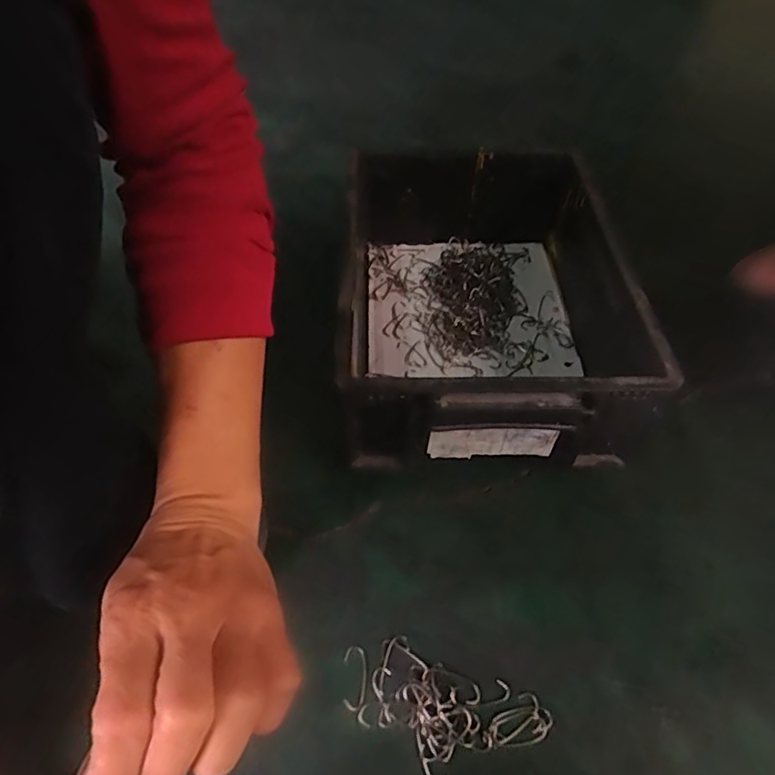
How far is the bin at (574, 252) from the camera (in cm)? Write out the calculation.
Endpoints: (336, 373), (683, 375)
True size ~ 33.2 cm
Size in the image = sqrt((683 - 336)**2 + (375 - 373)**2) = 347 px
Focal length ~ 570 px
Distance from the camera = focal length * true size / size in the image = 570 * 33.2 / 347 = 54.5 cm
